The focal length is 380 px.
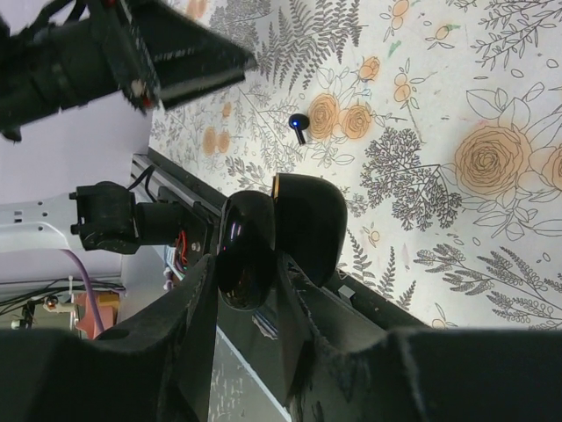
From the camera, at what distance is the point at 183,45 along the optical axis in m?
0.269

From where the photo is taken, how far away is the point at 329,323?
0.263ft

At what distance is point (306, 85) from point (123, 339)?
0.319 meters

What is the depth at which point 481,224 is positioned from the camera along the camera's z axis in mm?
226

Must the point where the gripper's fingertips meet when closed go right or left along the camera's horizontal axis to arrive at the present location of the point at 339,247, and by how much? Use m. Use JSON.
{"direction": "right", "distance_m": 0.036}

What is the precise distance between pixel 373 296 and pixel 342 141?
0.125 metres

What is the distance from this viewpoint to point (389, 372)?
3.7 cm

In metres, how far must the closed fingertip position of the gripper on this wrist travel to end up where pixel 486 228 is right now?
0.150

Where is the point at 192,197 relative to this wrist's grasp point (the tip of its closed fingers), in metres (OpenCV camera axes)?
(-0.114, -0.040, 0.391)

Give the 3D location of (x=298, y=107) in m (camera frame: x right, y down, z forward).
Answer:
(0.015, -0.097, 0.359)

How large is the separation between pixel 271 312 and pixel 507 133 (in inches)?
9.95

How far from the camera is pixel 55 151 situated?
0.704m

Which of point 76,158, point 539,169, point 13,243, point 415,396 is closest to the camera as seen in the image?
point 415,396

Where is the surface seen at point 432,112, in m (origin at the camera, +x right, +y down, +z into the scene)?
(0.096, -0.063, 0.252)

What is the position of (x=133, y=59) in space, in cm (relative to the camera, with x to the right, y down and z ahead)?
(-10.0, -10.3, 25.1)

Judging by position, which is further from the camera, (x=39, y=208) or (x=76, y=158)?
(x=76, y=158)

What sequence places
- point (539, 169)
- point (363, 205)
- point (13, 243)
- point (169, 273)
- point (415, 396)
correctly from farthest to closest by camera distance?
point (169, 273) > point (13, 243) > point (363, 205) > point (539, 169) > point (415, 396)

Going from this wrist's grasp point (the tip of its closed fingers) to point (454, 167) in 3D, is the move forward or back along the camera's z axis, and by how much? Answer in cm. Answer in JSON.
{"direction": "forward", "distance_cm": 9.2}

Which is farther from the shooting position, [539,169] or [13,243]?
[13,243]

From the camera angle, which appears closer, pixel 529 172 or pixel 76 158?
pixel 529 172

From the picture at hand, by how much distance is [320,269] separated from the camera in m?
0.150

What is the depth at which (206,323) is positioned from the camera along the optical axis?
10.2 cm

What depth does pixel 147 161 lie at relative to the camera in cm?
71.5

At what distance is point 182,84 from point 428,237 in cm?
20.1

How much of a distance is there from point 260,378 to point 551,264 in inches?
11.27

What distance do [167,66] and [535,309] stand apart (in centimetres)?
27.0

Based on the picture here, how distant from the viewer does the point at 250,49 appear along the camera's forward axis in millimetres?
428
